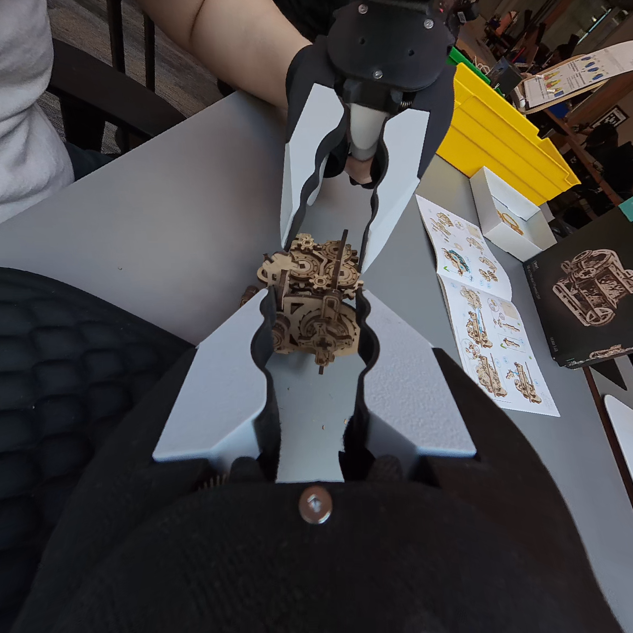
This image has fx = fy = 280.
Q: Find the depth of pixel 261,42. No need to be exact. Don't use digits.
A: Twenty-seven centimetres
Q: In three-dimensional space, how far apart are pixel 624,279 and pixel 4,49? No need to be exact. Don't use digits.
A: Fifty-nine centimetres
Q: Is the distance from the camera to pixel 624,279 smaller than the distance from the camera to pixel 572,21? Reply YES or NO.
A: YES
